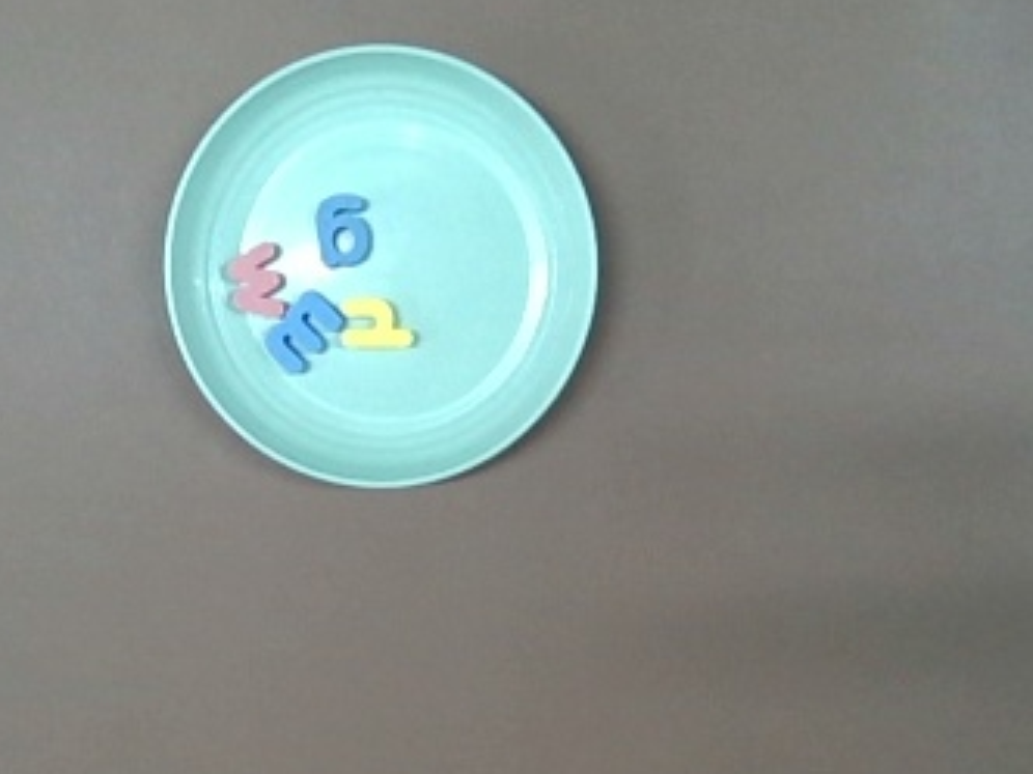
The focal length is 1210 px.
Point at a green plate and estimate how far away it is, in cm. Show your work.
Location: (381, 275)
Edge pixels: (381, 48), (381, 486)
Span in the image = 486 - 48 = 438 px
Real span: about 19.9 cm
Distance = focal length * real span / span in the image = 1210 * 19.9 / 438 = 55.0 cm
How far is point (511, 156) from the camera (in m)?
0.551
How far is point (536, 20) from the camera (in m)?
0.554
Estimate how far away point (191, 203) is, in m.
0.558
